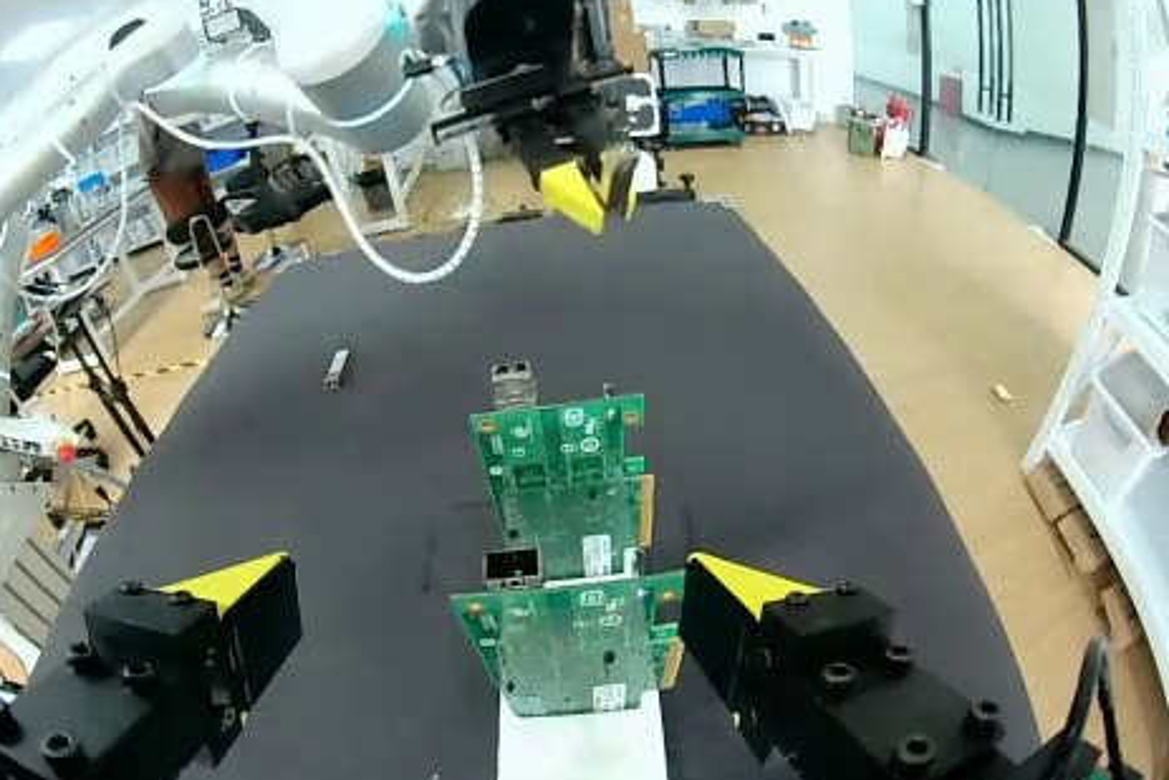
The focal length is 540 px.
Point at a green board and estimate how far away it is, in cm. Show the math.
Location: (561, 475)
Edge pixels: (493, 501), (639, 482)
Size in the image = √((639 − 493)² + (501 − 482)²) = 147 px
True size ≈ 6.2 cm
Depth = focal length × true size / size in the image = 540 × 6.2 / 147 = 22.8 cm
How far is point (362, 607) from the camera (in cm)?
29.8
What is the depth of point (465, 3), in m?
0.24
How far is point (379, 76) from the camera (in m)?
0.37
